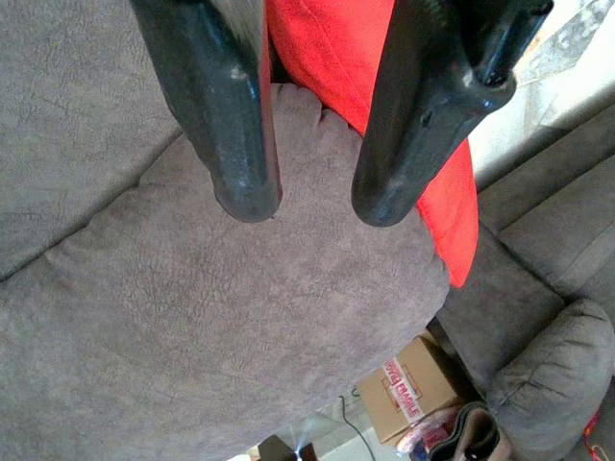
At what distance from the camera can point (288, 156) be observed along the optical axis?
0.26m

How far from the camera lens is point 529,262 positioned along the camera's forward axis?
0.81 metres

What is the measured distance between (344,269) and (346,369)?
104mm

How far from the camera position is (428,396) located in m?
0.94

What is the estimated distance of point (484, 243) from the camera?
2.922 feet

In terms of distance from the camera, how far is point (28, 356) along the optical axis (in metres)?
0.29

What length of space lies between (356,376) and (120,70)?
0.30 metres

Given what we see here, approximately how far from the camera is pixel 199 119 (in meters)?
0.06

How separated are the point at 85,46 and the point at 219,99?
24.2 centimetres

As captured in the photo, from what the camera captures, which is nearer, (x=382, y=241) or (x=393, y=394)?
(x=382, y=241)

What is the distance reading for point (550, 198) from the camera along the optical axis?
86.5 centimetres

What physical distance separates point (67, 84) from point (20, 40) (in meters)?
0.03

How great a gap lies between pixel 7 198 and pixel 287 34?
23.1cm

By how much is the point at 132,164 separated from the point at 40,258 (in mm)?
107

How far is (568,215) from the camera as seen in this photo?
804mm

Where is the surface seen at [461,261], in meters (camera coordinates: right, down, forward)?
(0.162, 0.036, 0.411)

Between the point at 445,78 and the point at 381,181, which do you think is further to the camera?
the point at 381,181

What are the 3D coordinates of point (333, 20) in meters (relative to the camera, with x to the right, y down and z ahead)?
(0.012, -0.118, 0.214)

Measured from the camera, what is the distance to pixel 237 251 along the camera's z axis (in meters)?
0.26

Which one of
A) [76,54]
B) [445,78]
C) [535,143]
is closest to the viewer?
[445,78]

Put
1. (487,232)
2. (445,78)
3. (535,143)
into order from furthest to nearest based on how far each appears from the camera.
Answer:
1. (535,143)
2. (487,232)
3. (445,78)

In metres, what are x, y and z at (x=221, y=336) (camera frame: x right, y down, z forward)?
(-0.065, 0.078, 0.273)

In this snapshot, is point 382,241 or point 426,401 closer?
point 382,241
